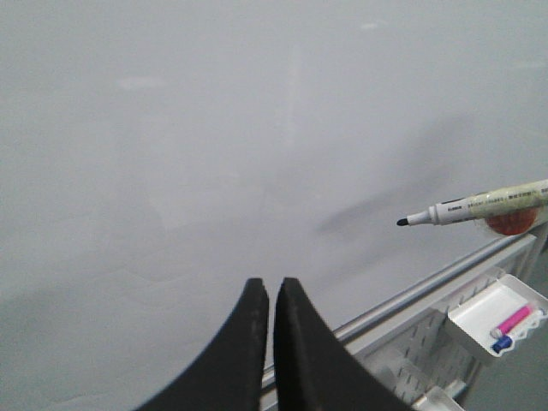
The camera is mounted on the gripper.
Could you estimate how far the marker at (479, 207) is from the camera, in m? 0.258 m
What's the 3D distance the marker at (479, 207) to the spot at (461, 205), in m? 0.010 m
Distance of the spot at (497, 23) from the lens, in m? 0.346 m
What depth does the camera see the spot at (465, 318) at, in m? 0.647 m
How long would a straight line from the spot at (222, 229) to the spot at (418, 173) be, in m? 0.201 m
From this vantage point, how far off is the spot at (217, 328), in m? 0.310 m
